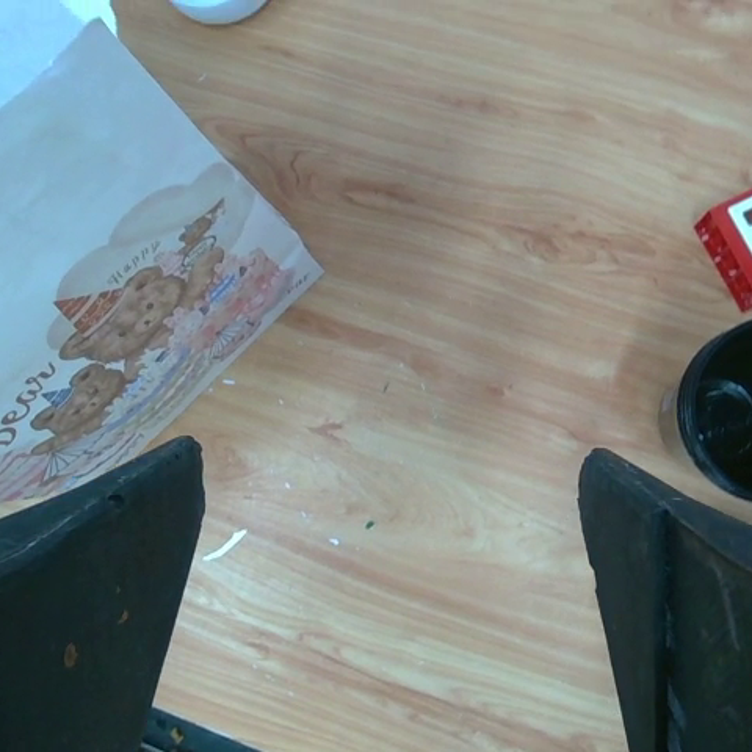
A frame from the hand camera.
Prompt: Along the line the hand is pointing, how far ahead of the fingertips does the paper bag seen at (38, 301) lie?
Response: Approximately 9.7 cm.

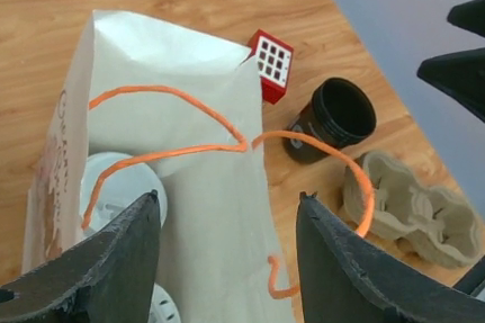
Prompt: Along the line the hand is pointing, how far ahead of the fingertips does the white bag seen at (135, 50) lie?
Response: Approximately 16.9 cm.

